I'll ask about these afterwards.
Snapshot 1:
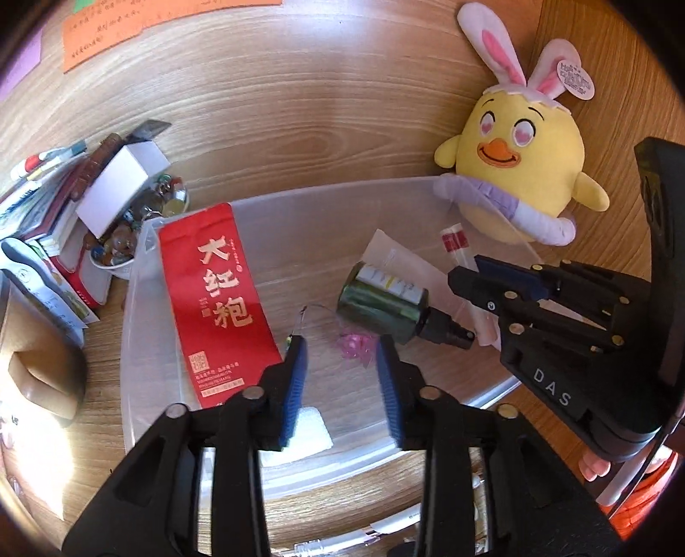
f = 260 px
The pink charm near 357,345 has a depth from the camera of seventeen centimetres.
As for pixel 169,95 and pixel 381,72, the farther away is pixel 381,72.
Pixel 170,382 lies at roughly eleven centimetres from the camera.
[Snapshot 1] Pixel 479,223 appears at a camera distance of twenty centimetres.
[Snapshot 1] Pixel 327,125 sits twenty-three centimetres from the camera.
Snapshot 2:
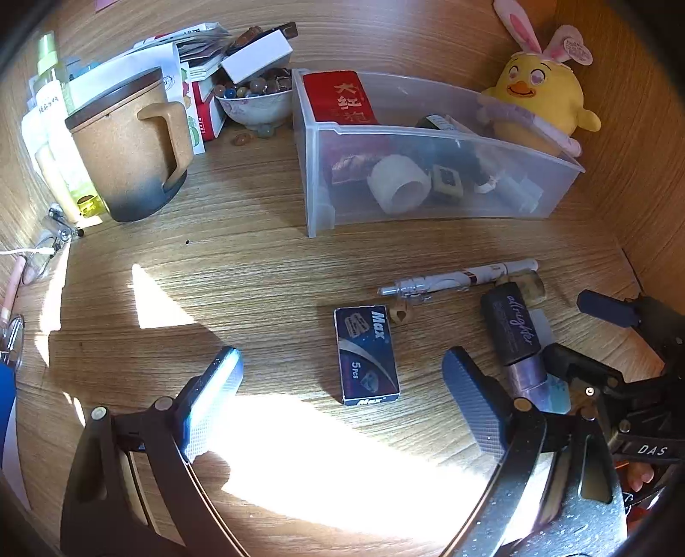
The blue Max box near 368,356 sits twelve centimetres from the camera.
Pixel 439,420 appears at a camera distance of eleven centimetres.
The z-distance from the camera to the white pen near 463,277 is fifteen centimetres.
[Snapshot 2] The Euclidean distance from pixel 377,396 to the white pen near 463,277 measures nine centimetres.
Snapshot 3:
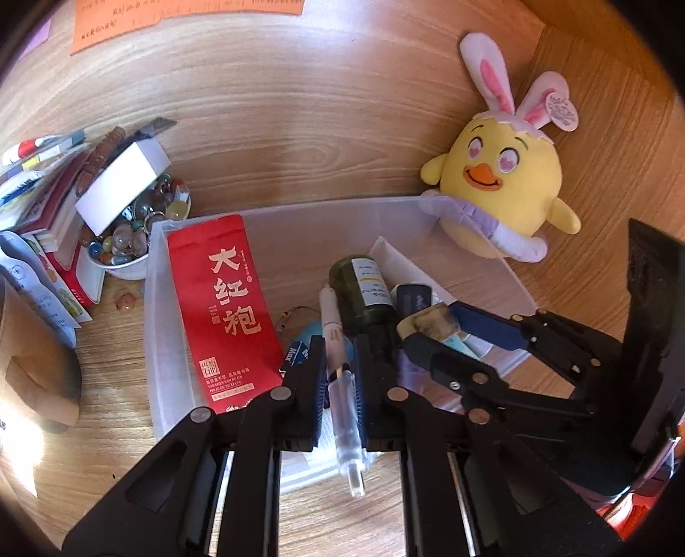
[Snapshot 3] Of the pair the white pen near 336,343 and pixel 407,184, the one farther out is pixel 407,184.
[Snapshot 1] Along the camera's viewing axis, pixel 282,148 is twenty-four centimetres out.
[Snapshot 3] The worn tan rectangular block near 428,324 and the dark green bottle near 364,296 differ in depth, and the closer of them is the worn tan rectangular block.
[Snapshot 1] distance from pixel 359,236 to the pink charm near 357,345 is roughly nine centimetres
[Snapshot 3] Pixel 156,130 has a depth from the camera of sixteen centimetres.
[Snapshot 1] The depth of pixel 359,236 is twenty-two centimetres.
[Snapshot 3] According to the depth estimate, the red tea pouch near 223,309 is fifteen centimetres from the camera.
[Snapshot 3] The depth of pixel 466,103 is twenty-six centimetres.
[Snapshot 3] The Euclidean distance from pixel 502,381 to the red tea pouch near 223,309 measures sixteen centimetres.
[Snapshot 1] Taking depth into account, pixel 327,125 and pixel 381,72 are eight centimetres apart.
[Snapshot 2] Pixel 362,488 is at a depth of nine centimetres.
